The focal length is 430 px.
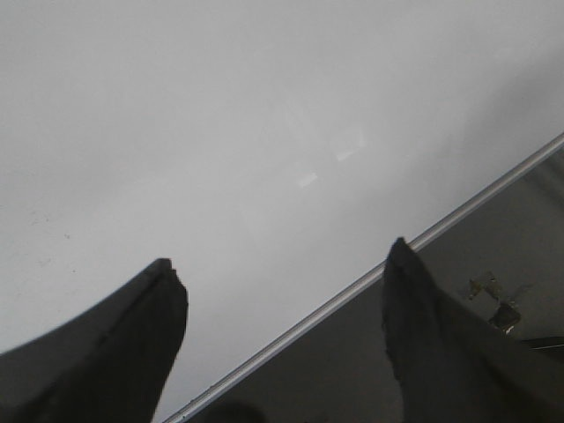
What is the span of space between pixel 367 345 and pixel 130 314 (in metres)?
1.077

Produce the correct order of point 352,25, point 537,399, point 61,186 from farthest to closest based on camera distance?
point 352,25
point 61,186
point 537,399

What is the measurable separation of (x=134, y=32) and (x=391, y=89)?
21.2 cm

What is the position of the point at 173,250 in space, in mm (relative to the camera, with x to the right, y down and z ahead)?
(-89, 48, 352)

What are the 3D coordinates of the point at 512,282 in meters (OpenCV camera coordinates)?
(0.569, 0.224, 1.080)

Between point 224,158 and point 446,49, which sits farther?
point 446,49

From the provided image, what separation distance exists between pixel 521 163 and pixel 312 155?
260 millimetres

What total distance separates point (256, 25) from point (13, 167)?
18.6 cm

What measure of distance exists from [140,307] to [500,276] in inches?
46.00

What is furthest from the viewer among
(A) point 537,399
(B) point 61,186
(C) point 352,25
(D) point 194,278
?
(D) point 194,278

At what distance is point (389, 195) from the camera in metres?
0.424

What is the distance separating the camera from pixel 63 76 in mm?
270

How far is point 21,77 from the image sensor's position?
261 millimetres

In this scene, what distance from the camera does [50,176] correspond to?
11.42 inches

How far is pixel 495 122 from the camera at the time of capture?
43.8cm

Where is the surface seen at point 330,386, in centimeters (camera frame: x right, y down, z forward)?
(11.4, 47.0, 105.2)

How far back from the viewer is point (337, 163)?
0.384 meters

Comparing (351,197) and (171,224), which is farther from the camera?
(351,197)

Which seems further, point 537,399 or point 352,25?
point 352,25

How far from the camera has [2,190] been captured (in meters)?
0.282

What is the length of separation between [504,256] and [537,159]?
0.718m

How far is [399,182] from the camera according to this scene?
422 millimetres

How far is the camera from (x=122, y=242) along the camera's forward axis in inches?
13.04
